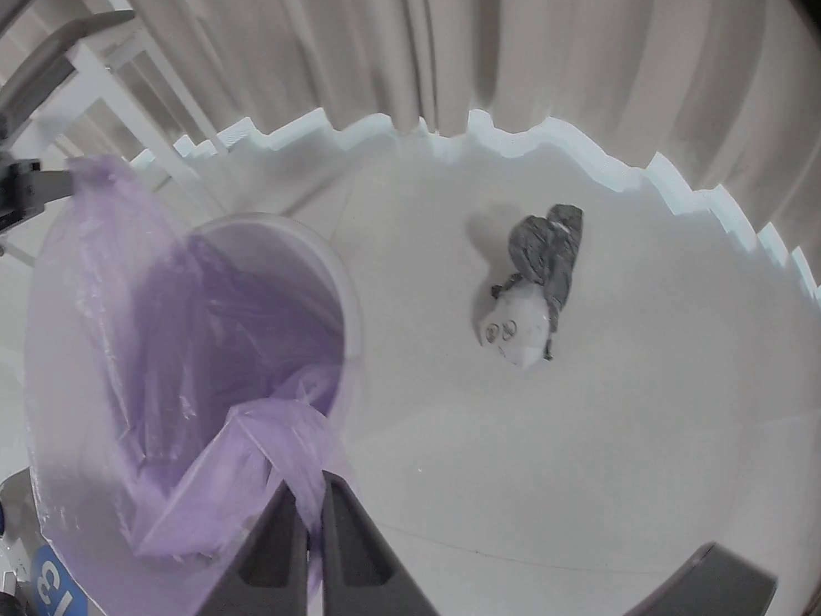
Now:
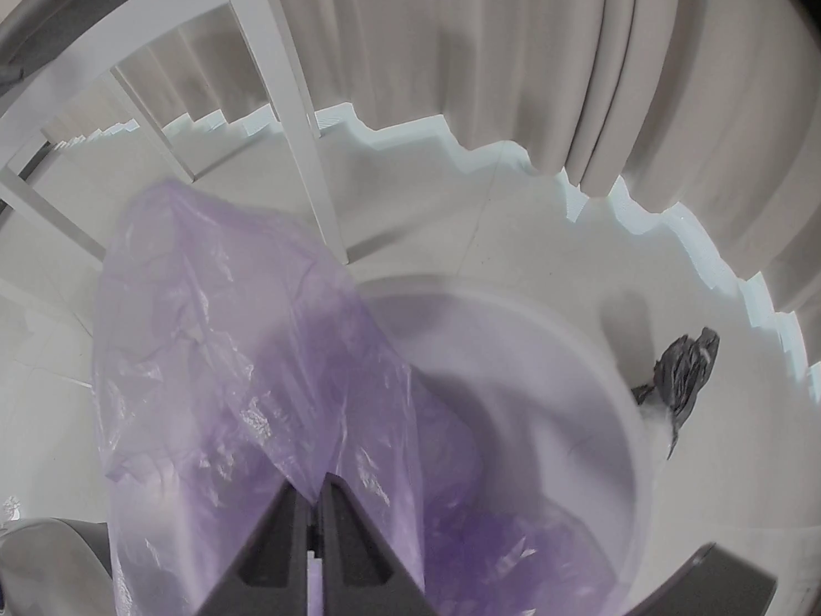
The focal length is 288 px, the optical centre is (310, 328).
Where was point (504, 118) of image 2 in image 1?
[364, 96]
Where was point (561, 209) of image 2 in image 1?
[429, 156]
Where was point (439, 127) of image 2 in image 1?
[320, 118]
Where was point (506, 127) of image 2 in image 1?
[368, 102]
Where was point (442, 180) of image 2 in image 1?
[323, 161]
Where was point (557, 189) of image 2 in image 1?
[422, 140]
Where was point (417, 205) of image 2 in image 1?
[303, 186]
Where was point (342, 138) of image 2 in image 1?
[246, 148]
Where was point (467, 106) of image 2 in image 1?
[325, 95]
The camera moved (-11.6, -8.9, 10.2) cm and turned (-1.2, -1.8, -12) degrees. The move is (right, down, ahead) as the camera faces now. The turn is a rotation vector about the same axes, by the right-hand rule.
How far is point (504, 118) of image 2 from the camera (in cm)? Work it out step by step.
In image 1: (364, 96)
Lens distortion: too large to triangulate
Estimated depth ≈ 37.8 cm
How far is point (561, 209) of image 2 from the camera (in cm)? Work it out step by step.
In image 1: (429, 156)
Lens distortion: too large to triangulate
Estimated depth ≈ 37.2 cm
